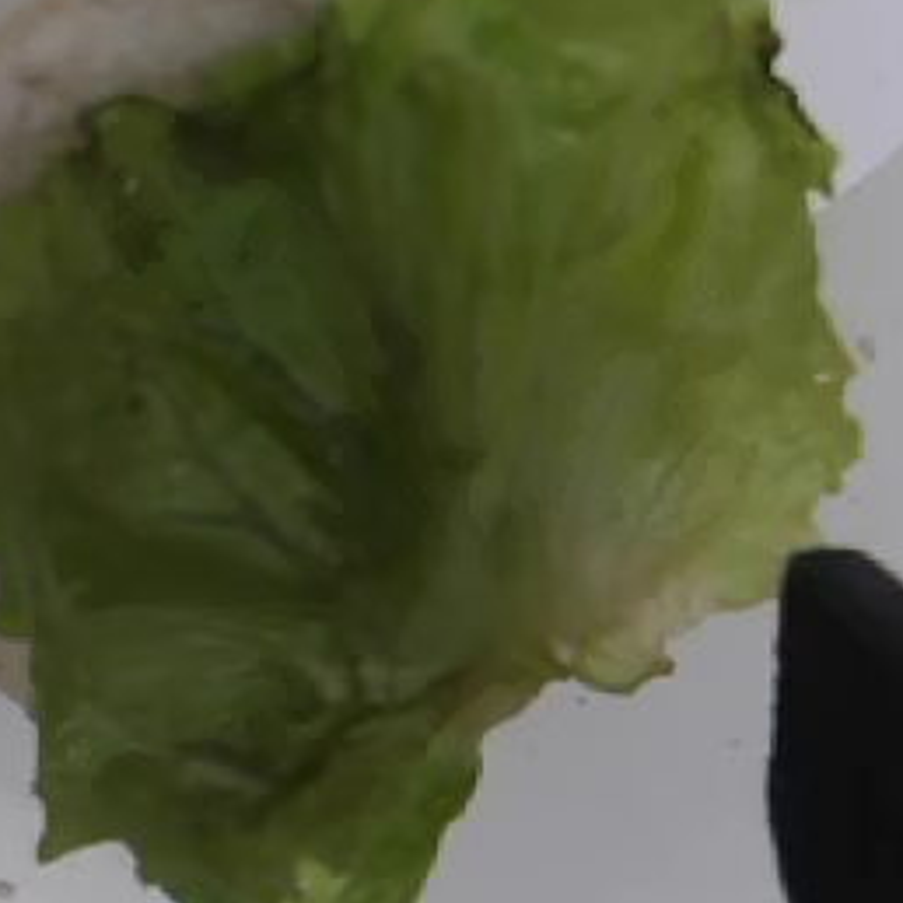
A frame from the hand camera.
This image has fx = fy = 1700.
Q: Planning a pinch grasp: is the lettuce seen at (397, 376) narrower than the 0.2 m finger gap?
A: Yes
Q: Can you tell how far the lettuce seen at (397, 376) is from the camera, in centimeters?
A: 14.1
